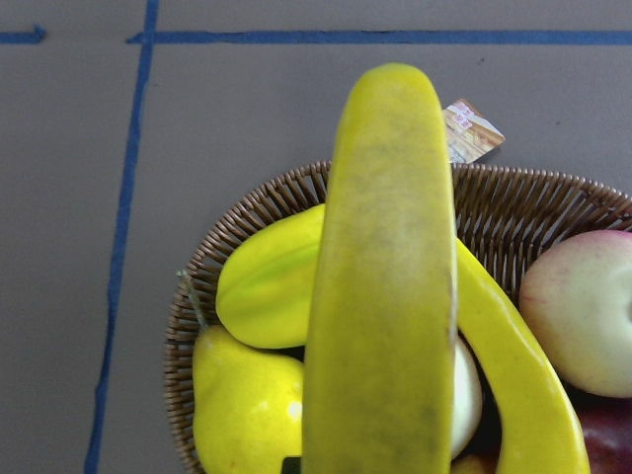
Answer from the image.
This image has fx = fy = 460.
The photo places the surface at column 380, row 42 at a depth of 0.315 metres.
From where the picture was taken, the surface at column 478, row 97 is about 0.298 metres away.
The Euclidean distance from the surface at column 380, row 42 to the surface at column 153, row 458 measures 0.315 metres.
